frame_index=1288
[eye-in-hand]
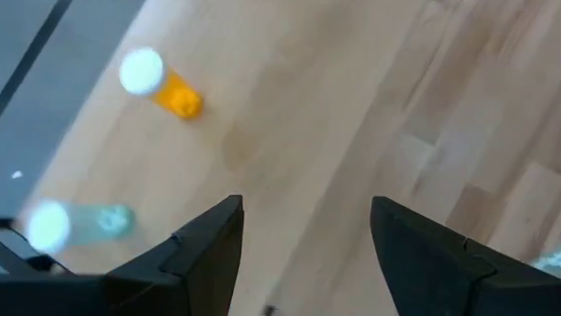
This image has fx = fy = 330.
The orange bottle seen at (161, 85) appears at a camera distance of 18.2 cm.
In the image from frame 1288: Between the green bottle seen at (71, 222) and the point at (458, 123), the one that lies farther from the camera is the point at (458, 123).
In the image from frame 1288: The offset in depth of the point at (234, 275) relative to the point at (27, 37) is -124.3 cm.
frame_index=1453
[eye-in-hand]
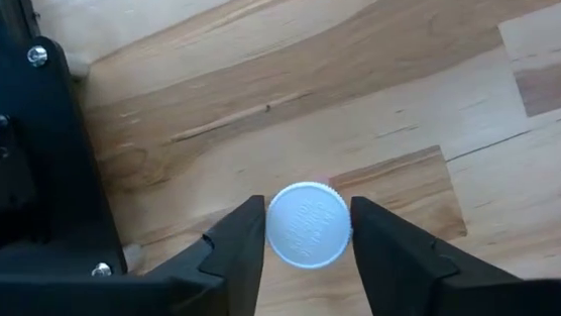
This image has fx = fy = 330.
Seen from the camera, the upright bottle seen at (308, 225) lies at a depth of 10.0 cm.
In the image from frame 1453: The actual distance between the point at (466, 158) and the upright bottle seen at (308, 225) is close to 9.2 cm.
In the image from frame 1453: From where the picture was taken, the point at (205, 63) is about 16.2 cm away.
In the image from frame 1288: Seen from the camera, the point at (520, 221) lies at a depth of 31.7 cm.
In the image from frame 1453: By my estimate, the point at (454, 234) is 14.9 cm from the camera.
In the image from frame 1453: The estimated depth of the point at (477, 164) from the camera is 14.6 cm.
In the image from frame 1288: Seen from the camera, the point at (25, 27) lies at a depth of 134.4 cm.
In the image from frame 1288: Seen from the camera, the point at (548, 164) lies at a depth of 31.9 cm.
